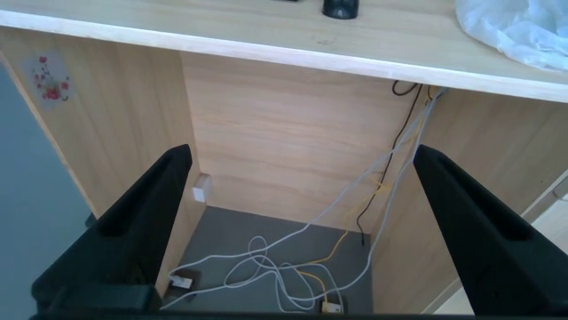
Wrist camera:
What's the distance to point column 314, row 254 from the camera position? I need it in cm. approx. 119.1 centimeters
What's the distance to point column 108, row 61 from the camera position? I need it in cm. approx. 56.5 centimeters
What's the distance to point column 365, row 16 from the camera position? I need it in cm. approx. 41.5 centimeters
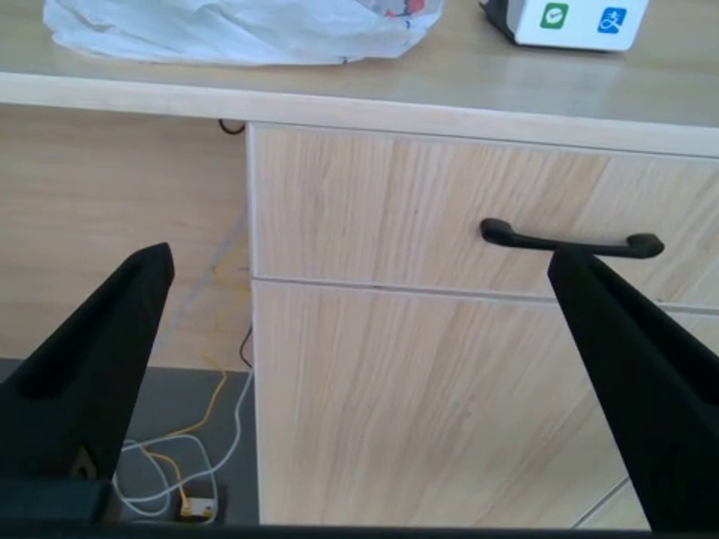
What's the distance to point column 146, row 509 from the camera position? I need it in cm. approx. 100.3 centimeters
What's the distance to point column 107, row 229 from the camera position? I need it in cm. approx. 94.4 centimeters
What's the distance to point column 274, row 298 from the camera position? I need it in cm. approx. 38.2 centimeters
